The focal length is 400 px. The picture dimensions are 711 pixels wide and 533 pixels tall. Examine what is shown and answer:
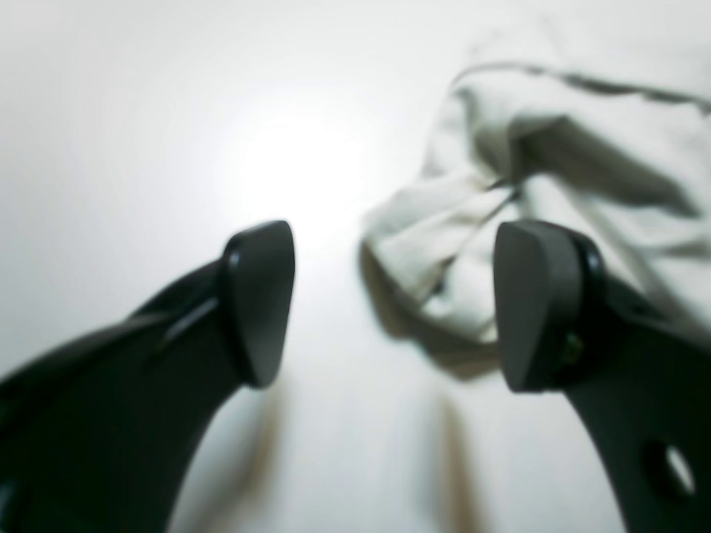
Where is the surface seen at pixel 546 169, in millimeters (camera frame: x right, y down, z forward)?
(97, -49, 194)

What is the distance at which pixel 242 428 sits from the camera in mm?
141

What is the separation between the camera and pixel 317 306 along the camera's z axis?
15.7 cm

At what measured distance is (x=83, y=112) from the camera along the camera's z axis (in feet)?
0.567

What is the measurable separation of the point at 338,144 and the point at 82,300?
0.113 meters

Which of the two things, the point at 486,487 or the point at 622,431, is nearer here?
the point at 622,431

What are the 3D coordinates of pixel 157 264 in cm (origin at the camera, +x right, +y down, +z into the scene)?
(-7.2, -0.1, 15.5)

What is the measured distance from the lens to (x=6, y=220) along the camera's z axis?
154mm

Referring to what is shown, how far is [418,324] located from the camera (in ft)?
0.526

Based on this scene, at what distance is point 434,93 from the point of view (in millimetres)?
200

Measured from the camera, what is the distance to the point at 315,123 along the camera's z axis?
0.185 metres

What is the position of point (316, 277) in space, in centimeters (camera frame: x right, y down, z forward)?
(-1.5, 0.5, 16.1)

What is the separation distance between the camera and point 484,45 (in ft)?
0.709

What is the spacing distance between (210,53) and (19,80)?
7.4 cm

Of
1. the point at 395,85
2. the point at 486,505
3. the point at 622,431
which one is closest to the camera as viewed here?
the point at 622,431

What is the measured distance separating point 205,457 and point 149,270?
0.069m

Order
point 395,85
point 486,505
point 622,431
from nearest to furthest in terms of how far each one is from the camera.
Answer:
point 622,431
point 486,505
point 395,85

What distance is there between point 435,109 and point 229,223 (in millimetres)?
113

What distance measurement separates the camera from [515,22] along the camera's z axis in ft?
0.740

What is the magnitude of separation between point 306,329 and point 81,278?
7.9cm

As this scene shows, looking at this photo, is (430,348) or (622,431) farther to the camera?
(430,348)

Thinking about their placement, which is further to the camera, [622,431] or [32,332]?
[32,332]
